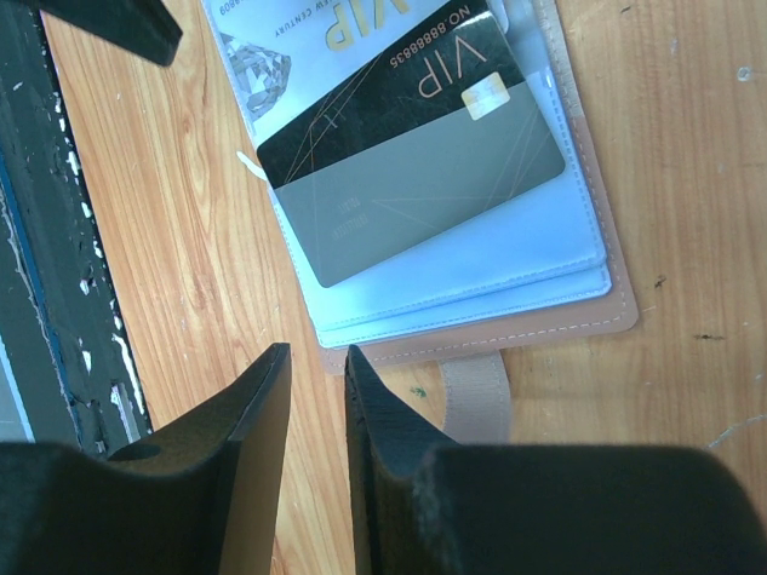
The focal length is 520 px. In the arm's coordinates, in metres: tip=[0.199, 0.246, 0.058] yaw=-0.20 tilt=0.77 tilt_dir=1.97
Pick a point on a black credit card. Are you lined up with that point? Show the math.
Black credit card: at (423, 144)
Where the gripper would land if lowered vertically: (363, 324)
Gap right in the image ≈ 0.019 m
Gap up in the image ≈ 0.058 m
Image right, in the arm's axes = (cos(yaw), sin(yaw)) = (cos(-0.20), sin(-0.20)) = (0.980, -0.199)
Image up, in the arm's axes = (-sin(yaw), cos(yaw)) = (0.199, 0.980)
Move = gap right × image right + gap up × image up = 0.019 × (0.980, -0.199) + 0.058 × (0.199, 0.980) = (0.030, 0.053) m
New position = tip + move = (0.199, 0.246) + (0.030, 0.053) = (0.229, 0.299) m
Distance to move = √(0.030² + 0.053²) = 0.061 m
Lined up (within 0.02 m)? 0.061 ≥ 0.02, so no
